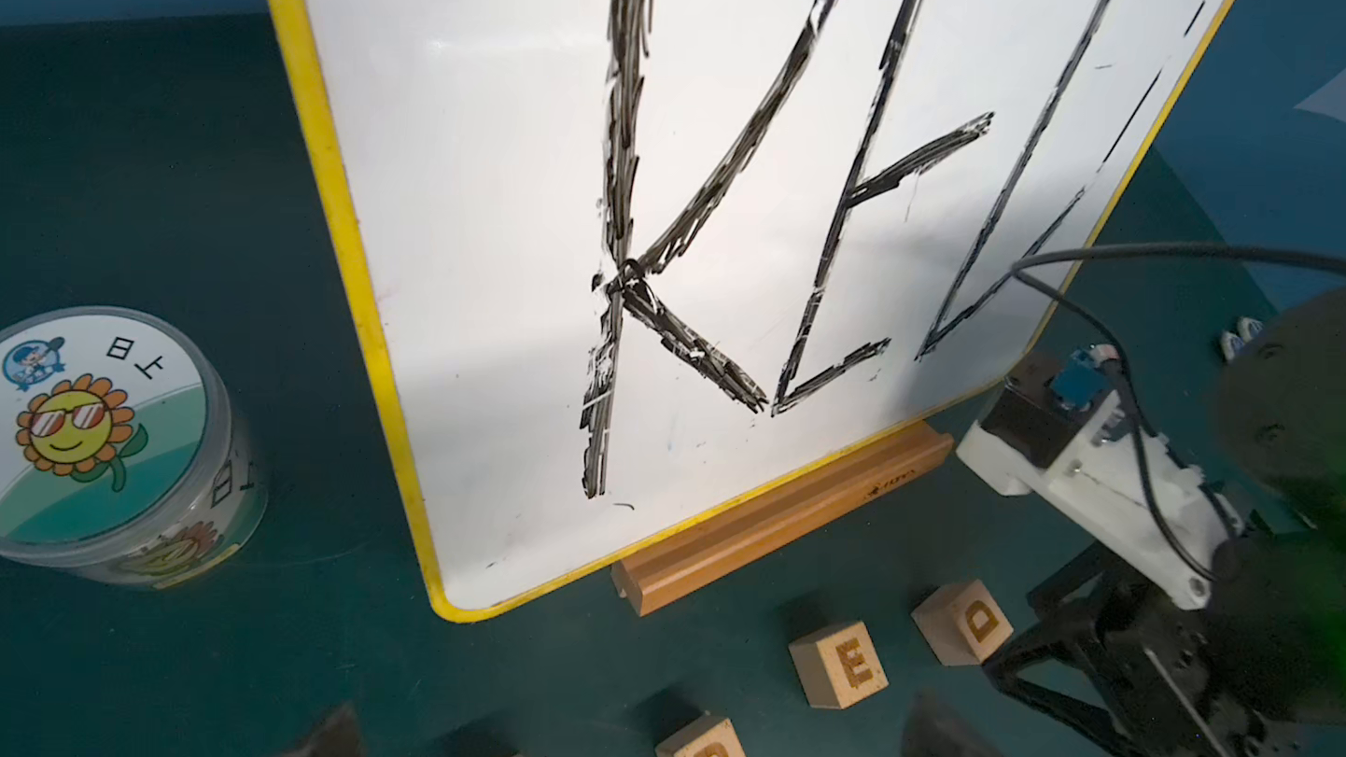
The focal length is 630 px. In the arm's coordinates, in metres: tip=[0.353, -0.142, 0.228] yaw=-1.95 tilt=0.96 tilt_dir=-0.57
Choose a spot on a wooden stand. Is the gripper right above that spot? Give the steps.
Wooden stand: at (709, 550)
Going straight down, the gripper lands at: (502, 698)
Gap right in the image ≈ 0.080 m
Gap up in the image ≈ 0.053 m
Image right, in the arm's axes = (cos(yaw), sin(yaw)) = (cos(-1.95), sin(-1.95)) = (-0.370, -0.929)
Image up, in the arm's axes = (-sin(yaw), cos(yaw)) = (0.929, -0.370)
Move = gap right × image right + gap up × image up = 0.080 × (-0.370, -0.929) + 0.053 × (0.929, -0.370) = (0.020, -0.094) m
Goal = tip + move = (0.353, -0.142) + (0.020, -0.094) = (0.373, -0.236) m
Distance to move = √(0.020² + (-0.094)²) = 0.096 m
Lined up (within 0.02 m)? 0.096 ≥ 0.02, so no
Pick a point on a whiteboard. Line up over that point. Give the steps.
Whiteboard: at (741, 40)
Going straight down, the gripper lands at: (502, 698)
Gap right in the image ≈ 0.027 m
Gap up in the image ≈ 0.137 m
Image right, in the arm's axes = (cos(yaw), sin(yaw)) = (cos(-1.95), sin(-1.95)) = (-0.370, -0.929)
Image up, in the arm's axes = (-sin(yaw), cos(yaw)) = (0.929, -0.370)
Move = gap right × image right + gap up × image up = 0.027 × (-0.370, -0.929) + 0.137 × (0.929, -0.370) = (0.117, -0.076) m
Goal = tip + move = (0.353, -0.142) + (0.117, -0.076) = (0.470, -0.218) m
Distance to move = √(0.117² + (-0.076)²) = 0.140 m
Already lined up (within 0.02 m)? 0.140 ≥ 0.02, so no
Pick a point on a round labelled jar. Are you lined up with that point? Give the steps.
Round labelled jar: at (88, 468)
Going straight down, the gripper lands at: (502, 698)
Gap right in the image ≈ -0.146 m
Gap up in the image ≈ 0.063 m
Image right, in the arm's axes = (cos(yaw), sin(yaw)) = (cos(-1.95), sin(-1.95)) = (-0.370, -0.929)
Image up, in the arm's axes = (-sin(yaw), cos(yaw)) = (0.929, -0.370)
Move = gap right × image right + gap up × image up = -0.146 × (-0.370, -0.929) + 0.063 × (0.929, -0.370) = (0.113, 0.112) m
Goal = tip + move = (0.353, -0.142) + (0.113, 0.112) = (0.466, -0.030) m
Distance to move = √(0.113² + 0.112²) = 0.159 m
Lined up (within 0.02 m)? 0.159 ≥ 0.02, so no
